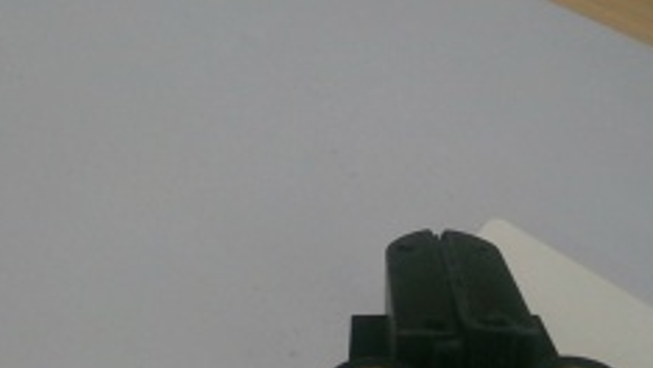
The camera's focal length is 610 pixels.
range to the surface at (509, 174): 9 inches
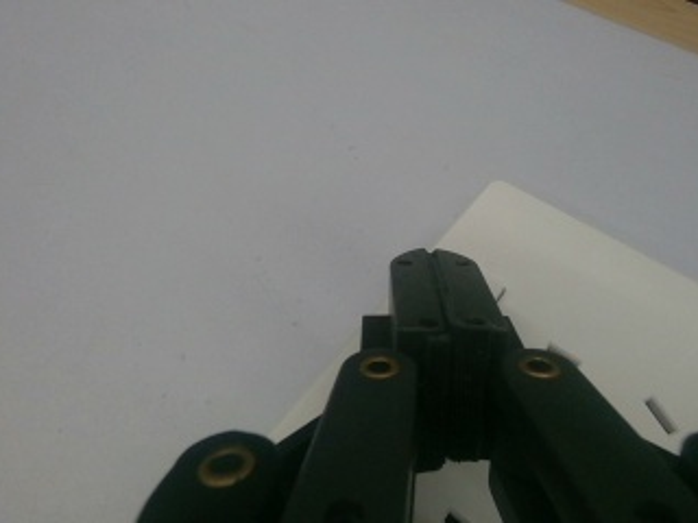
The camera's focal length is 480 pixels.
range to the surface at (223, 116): 8 inches
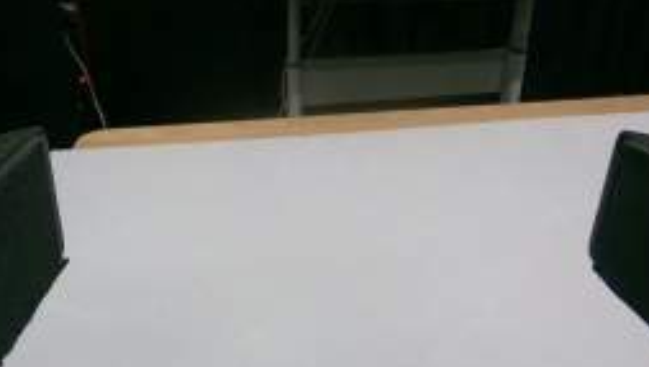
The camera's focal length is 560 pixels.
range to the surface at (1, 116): 59 inches
